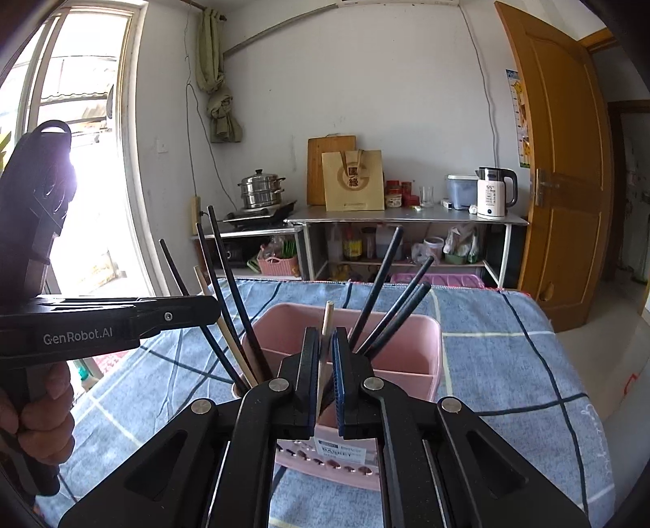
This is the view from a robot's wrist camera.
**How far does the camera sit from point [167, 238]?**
120.3 centimetres.

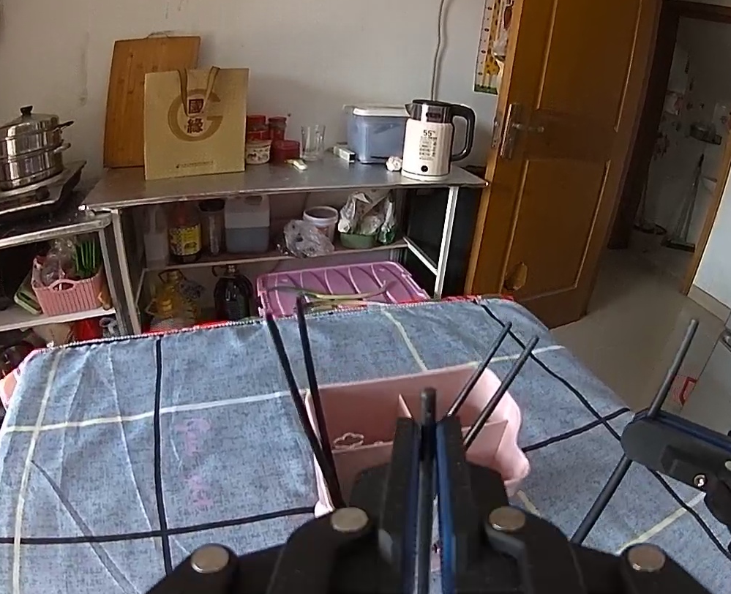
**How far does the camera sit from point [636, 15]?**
128.4 centimetres.

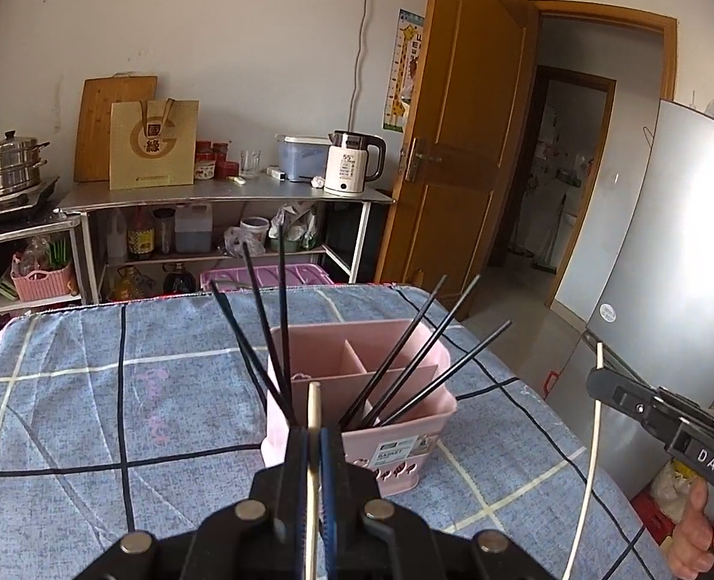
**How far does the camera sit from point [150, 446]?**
29.7 centimetres.

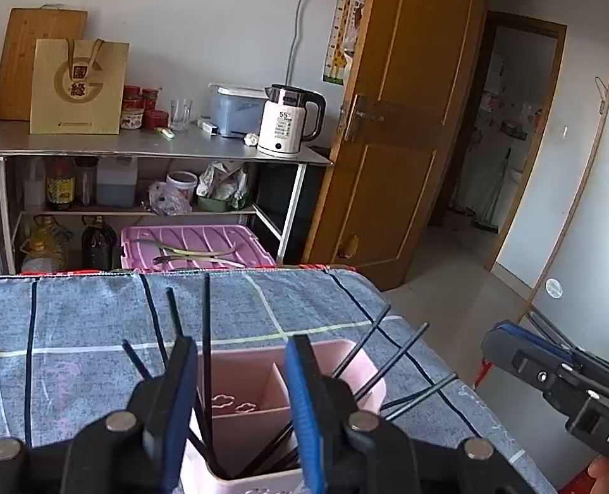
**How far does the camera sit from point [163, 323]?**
46.8 centimetres.

